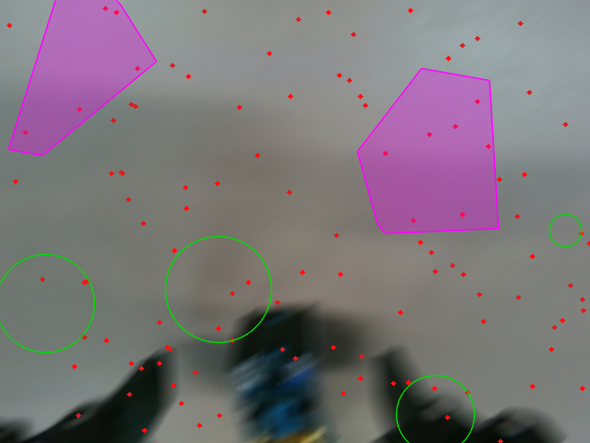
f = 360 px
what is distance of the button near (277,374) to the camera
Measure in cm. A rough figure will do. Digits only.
12
